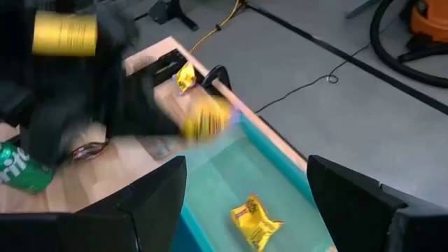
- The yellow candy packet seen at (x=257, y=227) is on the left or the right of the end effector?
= right
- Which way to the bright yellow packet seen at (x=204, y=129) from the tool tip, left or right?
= left
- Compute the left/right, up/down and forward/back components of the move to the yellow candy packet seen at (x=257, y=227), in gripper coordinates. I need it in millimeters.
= right by 34, down by 214, forward by 178
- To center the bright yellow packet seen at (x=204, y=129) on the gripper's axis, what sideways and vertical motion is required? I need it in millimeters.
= left by 35, down by 31
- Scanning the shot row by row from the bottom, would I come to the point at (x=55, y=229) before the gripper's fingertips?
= yes
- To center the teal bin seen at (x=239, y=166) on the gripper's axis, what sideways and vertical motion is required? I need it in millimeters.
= right by 9, down by 172
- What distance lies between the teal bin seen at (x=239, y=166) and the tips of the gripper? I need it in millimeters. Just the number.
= 335
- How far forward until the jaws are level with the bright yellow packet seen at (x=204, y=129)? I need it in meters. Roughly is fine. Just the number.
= 0.13
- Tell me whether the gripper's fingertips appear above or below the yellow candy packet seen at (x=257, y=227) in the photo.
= above
